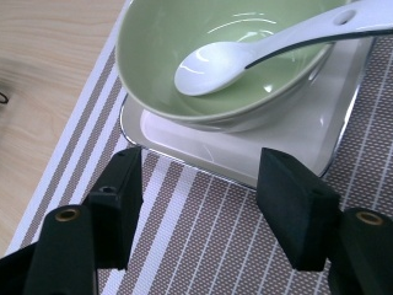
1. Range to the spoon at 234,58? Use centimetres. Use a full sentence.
The distance from the camera to the spoon at 234,58 is 16.6 centimetres.
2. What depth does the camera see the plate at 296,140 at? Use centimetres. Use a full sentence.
The depth of the plate at 296,140 is 16.9 centimetres.
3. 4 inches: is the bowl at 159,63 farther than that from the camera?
yes
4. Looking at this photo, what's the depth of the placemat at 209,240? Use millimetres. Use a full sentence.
Measured from the camera, the placemat at 209,240 is 172 millimetres away.
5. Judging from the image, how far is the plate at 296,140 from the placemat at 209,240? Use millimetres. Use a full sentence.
In the real scene, the plate at 296,140 and the placemat at 209,240 are separated by 83 millimetres, point to point.
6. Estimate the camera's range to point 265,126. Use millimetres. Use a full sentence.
Along the camera's viewing axis, point 265,126 is 178 millimetres out.
